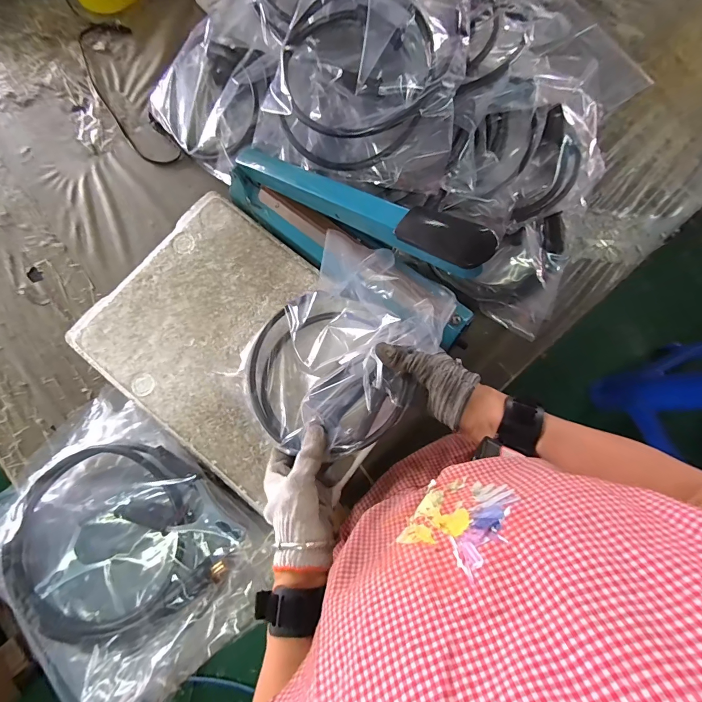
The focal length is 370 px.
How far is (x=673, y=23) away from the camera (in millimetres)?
690

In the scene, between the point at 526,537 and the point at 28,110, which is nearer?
the point at 526,537

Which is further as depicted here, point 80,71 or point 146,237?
point 80,71

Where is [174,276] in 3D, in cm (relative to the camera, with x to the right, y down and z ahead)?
(-23.9, -10.1, 49.7)

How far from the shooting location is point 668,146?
0.624 meters

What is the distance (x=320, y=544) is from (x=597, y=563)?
0.779 ft

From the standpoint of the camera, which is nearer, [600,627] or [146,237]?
[600,627]

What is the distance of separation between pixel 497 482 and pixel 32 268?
0.703m

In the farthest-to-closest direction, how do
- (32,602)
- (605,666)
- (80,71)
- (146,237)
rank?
(80,71) > (146,237) > (32,602) > (605,666)

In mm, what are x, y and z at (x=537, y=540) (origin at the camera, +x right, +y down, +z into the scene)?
(106, 108, 208)

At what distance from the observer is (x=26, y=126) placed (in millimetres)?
617

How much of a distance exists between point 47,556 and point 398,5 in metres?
0.756

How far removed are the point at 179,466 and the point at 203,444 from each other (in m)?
0.036

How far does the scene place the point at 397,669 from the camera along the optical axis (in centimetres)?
18.4

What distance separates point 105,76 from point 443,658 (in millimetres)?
906

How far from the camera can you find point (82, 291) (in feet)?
1.833

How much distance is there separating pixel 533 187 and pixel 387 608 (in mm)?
552

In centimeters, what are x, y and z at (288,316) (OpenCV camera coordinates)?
(-8.0, -4.5, 47.1)

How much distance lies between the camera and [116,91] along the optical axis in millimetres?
629

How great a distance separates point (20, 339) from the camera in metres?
0.541

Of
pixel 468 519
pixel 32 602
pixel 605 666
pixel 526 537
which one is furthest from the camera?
pixel 32 602

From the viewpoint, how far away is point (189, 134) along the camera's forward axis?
597mm

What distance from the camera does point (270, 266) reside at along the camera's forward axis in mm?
503
